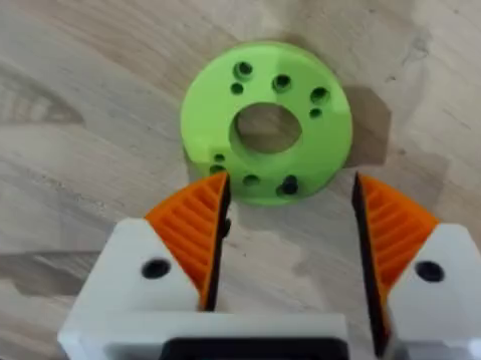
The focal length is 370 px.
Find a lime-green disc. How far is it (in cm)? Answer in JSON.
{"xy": [265, 71], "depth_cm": 17.5}
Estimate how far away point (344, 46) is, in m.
0.185
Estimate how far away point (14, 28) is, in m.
0.183
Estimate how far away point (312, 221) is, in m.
0.242
